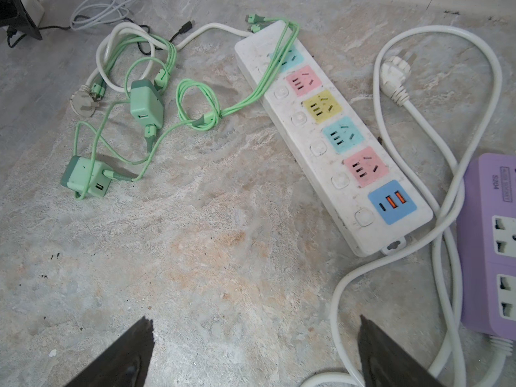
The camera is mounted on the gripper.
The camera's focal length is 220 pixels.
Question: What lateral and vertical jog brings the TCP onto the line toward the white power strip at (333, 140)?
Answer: Slide 9.3 cm right and 4.1 cm up.

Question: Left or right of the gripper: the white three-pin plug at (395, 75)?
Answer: Right, judging by the image.

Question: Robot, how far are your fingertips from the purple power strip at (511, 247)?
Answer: 25.4 cm away.

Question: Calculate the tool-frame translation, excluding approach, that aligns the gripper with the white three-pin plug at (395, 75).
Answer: To center the white three-pin plug at (395, 75) on the tool axis, the gripper moves 17.6 cm right and 10.4 cm up.

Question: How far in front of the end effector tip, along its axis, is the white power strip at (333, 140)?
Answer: The white power strip at (333, 140) is 18.6 cm ahead.

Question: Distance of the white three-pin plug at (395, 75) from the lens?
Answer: About 26.4 cm.

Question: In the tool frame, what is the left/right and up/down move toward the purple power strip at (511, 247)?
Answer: The in-plane displacement from the gripper axis to the purple power strip at (511, 247) amounts to 23.3 cm right and 2.9 cm down.

